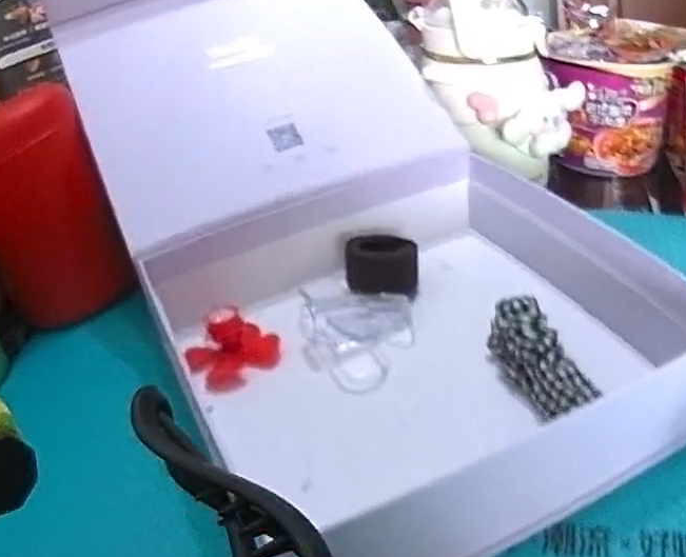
When point (670, 275) and point (134, 150) are compared by distance to the camera, the closer is point (670, 275).
When point (601, 210) and point (143, 277) are compared by distance to the camera, the closer is point (143, 277).
When point (345, 211) and point (320, 359) are compared by distance to the camera, the closer is point (320, 359).
The camera is separated from point (37, 395) by 354 millimetres.
